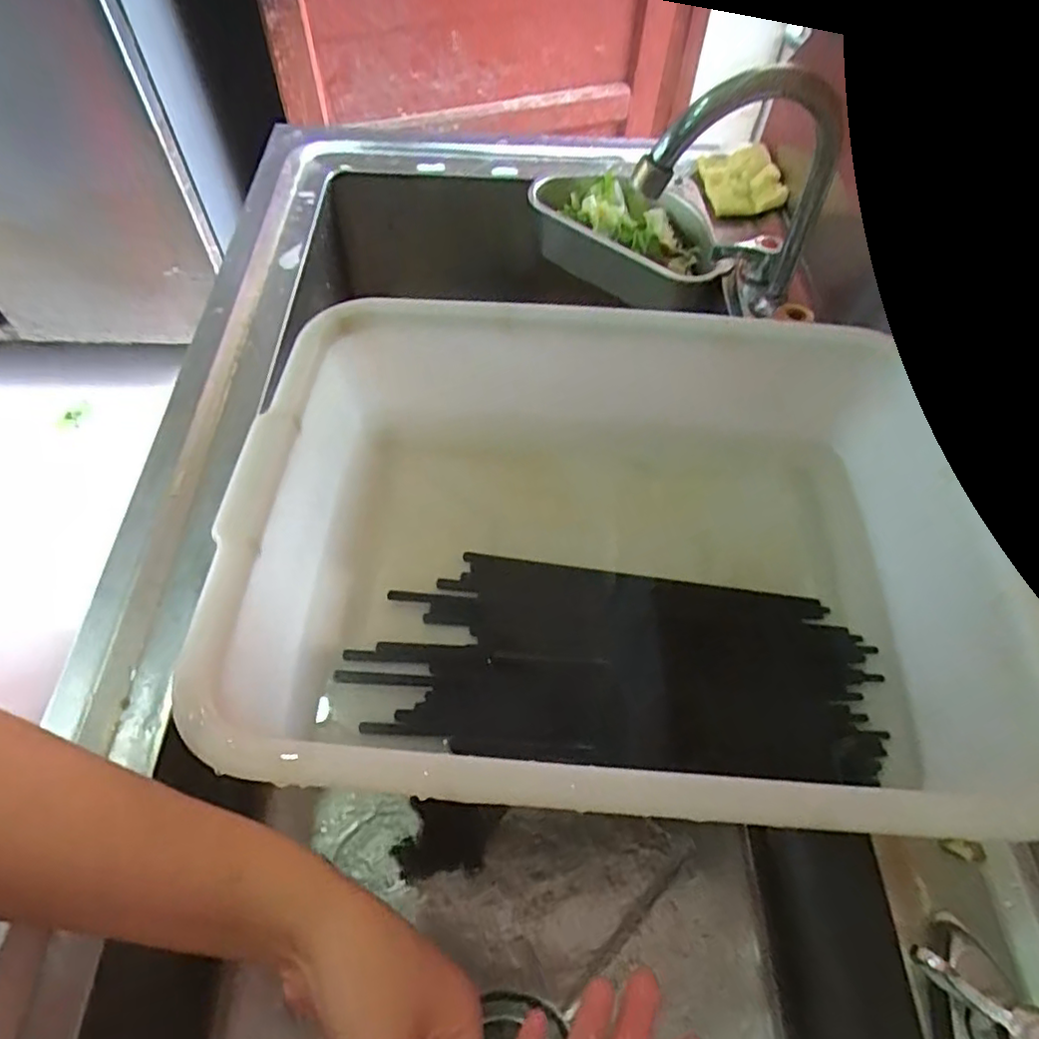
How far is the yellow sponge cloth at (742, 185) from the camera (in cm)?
67.9
